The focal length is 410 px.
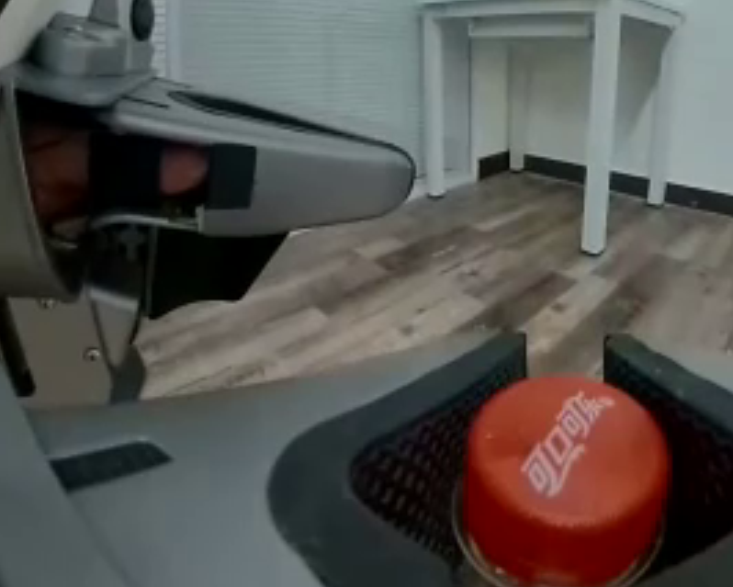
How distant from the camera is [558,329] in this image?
0.830 meters

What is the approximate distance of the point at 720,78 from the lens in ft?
2.852

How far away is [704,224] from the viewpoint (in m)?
1.059

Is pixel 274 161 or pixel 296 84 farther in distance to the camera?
pixel 296 84

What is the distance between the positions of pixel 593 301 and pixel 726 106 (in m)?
0.867

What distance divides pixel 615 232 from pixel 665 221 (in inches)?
8.34

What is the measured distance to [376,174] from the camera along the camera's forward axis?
0.495 ft

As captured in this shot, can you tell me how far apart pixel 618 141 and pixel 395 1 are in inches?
39.41

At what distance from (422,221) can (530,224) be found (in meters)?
0.356

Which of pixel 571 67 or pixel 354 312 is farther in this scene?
pixel 571 67

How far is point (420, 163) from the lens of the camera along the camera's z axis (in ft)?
5.209

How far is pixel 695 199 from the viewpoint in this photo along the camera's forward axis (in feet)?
3.744

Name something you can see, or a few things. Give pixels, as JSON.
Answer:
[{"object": "soda bottle", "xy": [566, 483]}]

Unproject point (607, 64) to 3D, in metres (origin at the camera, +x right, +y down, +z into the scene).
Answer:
(0.543, -0.530, 0.768)

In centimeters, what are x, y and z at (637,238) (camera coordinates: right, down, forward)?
(78.5, -12.1, 107.0)

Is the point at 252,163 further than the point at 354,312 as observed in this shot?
No

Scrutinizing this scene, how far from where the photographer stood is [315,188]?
14.4 cm

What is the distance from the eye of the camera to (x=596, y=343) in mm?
766
